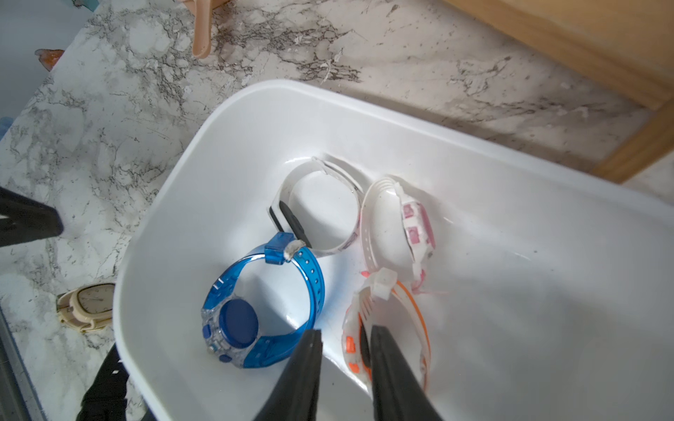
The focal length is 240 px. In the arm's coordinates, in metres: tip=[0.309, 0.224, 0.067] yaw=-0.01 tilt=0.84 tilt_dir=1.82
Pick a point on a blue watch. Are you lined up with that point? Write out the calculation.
Blue watch: pixel (230, 329)
Where the gripper would land if lowered straight down: (364, 327)
Error right in the picture ≈ -0.076 m
Error up in the picture ≈ -0.002 m
Picture right, in the arm's axes = (cos(yaw), sin(yaw)) = (cos(-0.01), sin(-0.01)) = (1.000, -0.010)
Picture up, in the arm's axes = (-sin(yaw), cos(yaw)) = (0.010, 1.000)
Move = error right × picture right + error up × picture up = -0.076 × (1.000, -0.010) + (-0.002) × (0.010, 1.000) = (-0.076, -0.001) m
Goal = tip + move = (0.309, 0.224) + (-0.076, -0.001) = (0.233, 0.223) m
Length of the move = √((-0.076)² + (-0.001)²) = 0.076 m
Lined up (within 0.02 m)? 0.076 ≥ 0.02, so no
